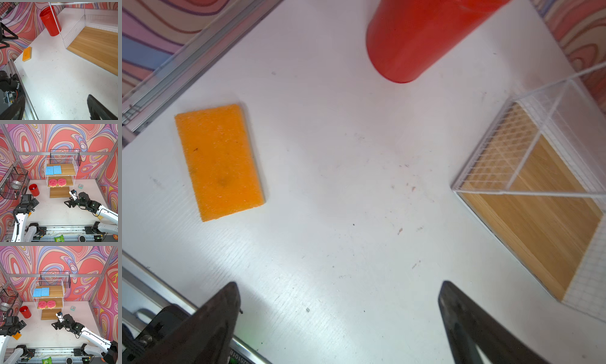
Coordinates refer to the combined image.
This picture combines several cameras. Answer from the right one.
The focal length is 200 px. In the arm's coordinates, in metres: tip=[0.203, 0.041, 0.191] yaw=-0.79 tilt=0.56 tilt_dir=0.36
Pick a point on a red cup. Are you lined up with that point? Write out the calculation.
Red cup: pixel (408, 41)
Where the gripper would land: (302, 225)
Error right in the image ≈ 0.111 m
Error up in the image ≈ 0.203 m
Image right, in the arm's axes = (cos(yaw), sin(yaw)) = (cos(-0.79), sin(-0.79)) = (0.704, -0.710)
Image up, in the arm's axes = (-sin(yaw), cos(yaw)) = (0.710, 0.704)
Move = error right × image right + error up × image up = 0.111 × (0.704, -0.710) + 0.203 × (0.710, 0.704) = (0.222, 0.064) m
Goal = tip + move = (0.203, 0.041) + (0.222, 0.064) = (0.425, 0.105) m
Length of the move = √(0.222² + 0.064²) = 0.231 m
Lined up (within 0.02 m)? 0.231 ≥ 0.02, so no
